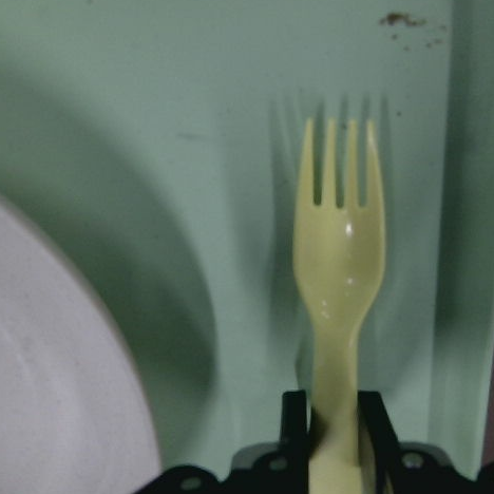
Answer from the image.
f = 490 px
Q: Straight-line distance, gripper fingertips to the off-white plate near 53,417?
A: roughly 9.0 cm
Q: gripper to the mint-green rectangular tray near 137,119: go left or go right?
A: The mint-green rectangular tray near 137,119? left.
